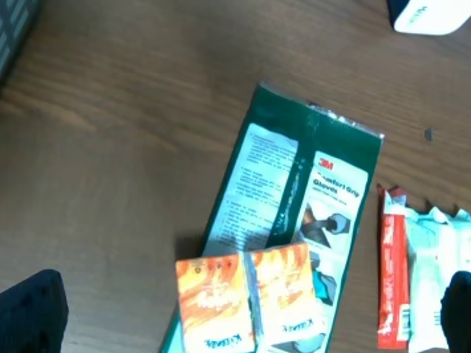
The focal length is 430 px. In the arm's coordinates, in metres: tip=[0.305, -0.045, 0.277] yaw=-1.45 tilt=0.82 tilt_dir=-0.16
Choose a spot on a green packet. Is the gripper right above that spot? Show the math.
Green packet: at (293, 190)
Spot straight below the gripper: (151, 287)
Gap right in the image ≈ 0.124 m
Gap up in the image ≈ 0.089 m
Image right, in the arm's axes = (cos(yaw), sin(yaw)) = (cos(-1.45), sin(-1.45)) = (0.121, -0.993)
Image up, in the arm's axes = (-sin(yaw), cos(yaw)) = (0.993, 0.121)
Move = gap right · image right + gap up · image up = 0.124 · (0.121, -0.993) + 0.089 · (0.993, 0.121) = (0.103, -0.112) m
New position = tip + move = (0.305, -0.045) + (0.103, -0.112) = (0.408, -0.157) m
Length of the move = √(0.103² + (-0.112)²) = 0.152 m
Lined up (within 0.02 m)? 0.152 ≥ 0.02, so no
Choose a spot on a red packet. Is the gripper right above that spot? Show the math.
Red packet: at (394, 315)
Spot straight below the gripper: (151, 287)
Gap right in the image ≈ 0.221 m
Gap up in the image ≈ -0.022 m
Image right, in the arm's axes = (cos(yaw), sin(yaw)) = (cos(-1.45), sin(-1.45)) = (0.121, -0.993)
Image up, in the arm's axes = (-sin(yaw), cos(yaw)) = (0.993, 0.121)
Move = gap right · image right + gap up · image up = 0.221 · (0.121, -0.993) + (-0.022) · (0.993, 0.121) = (0.005, -0.222) m
New position = tip + move = (0.305, -0.045) + (0.005, -0.222) = (0.310, -0.267) m
Length of the move = √(0.005² + (-0.222)²) = 0.222 m
Lined up (within 0.02 m)? 0.222 ≥ 0.02, so no
